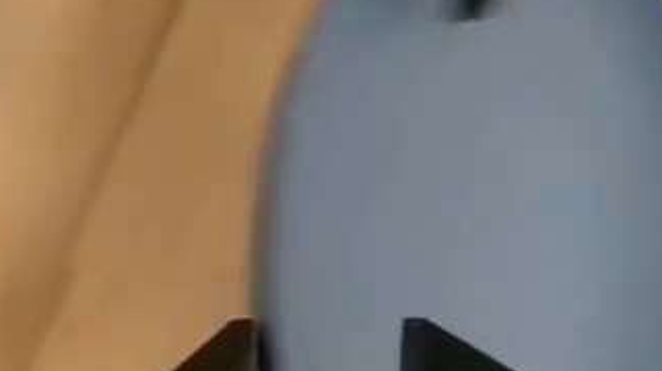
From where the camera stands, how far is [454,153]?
164 mm

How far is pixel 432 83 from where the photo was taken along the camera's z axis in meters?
0.16

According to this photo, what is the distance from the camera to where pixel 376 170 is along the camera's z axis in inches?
5.68

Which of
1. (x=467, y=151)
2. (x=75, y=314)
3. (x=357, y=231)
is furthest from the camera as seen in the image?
(x=75, y=314)

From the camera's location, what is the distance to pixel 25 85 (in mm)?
261

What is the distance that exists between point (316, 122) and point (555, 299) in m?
0.10

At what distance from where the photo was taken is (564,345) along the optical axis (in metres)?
0.18

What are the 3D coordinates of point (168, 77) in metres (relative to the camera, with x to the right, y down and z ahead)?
(-0.071, -0.047, 0.288)

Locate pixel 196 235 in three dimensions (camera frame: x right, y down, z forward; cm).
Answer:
(-5.9, 2.2, 28.6)

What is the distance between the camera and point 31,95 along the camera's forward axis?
26.1 centimetres

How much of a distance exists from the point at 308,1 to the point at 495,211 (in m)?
0.18

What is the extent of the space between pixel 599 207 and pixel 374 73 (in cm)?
9.1

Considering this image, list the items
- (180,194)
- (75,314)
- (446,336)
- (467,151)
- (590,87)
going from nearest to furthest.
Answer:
1. (446,336)
2. (467,151)
3. (590,87)
4. (75,314)
5. (180,194)

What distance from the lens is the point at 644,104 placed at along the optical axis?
0.662 feet

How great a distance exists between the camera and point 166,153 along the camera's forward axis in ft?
0.93

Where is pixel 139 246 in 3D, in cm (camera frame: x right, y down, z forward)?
(-8.1, 2.6, 27.5)

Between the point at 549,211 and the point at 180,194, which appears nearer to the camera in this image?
the point at 549,211

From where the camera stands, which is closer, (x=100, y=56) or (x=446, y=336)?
(x=446, y=336)

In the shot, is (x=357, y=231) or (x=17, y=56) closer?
(x=357, y=231)

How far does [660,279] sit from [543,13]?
88 millimetres

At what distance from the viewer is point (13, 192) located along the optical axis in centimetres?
25.4

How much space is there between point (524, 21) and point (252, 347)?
0.12m

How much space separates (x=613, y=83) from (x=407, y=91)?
0.08 m
